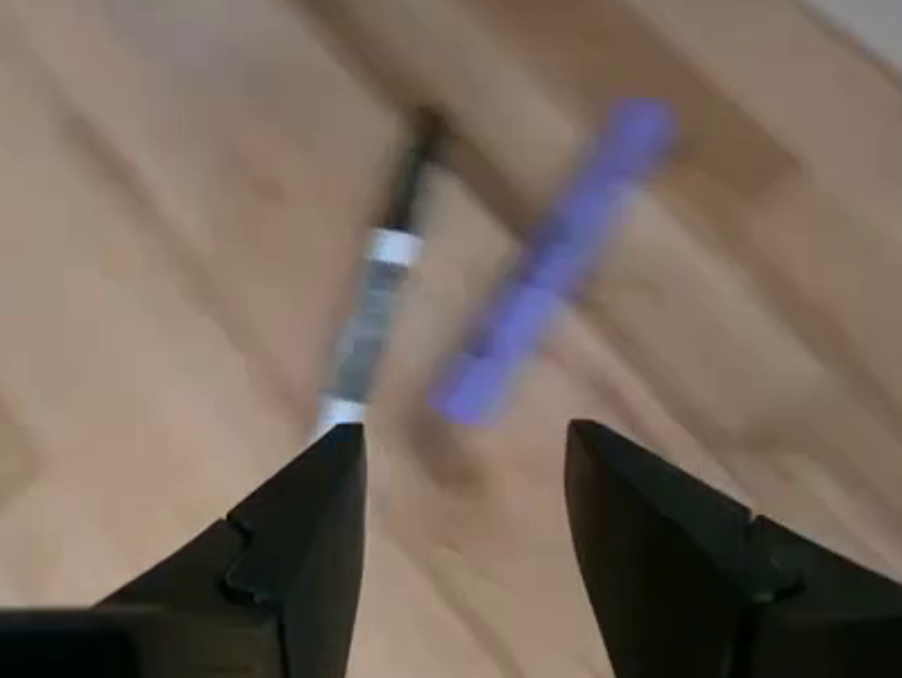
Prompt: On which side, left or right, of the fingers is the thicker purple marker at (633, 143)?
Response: Right.

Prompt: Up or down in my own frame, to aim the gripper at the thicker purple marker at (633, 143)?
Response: Up.

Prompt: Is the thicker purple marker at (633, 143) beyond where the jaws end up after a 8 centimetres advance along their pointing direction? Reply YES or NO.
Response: YES.

